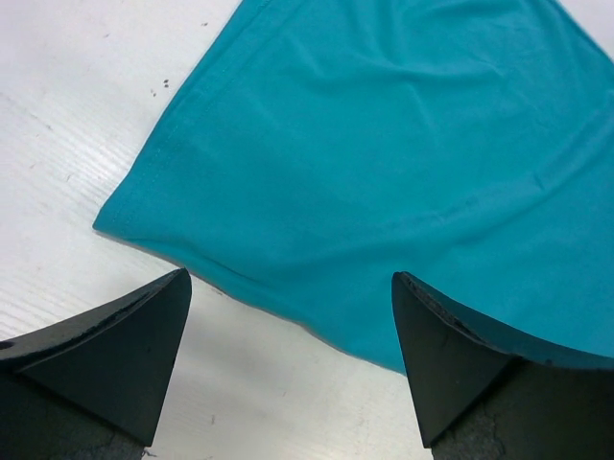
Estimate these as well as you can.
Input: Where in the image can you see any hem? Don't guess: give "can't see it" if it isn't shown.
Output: (249, 278)
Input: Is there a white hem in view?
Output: No.
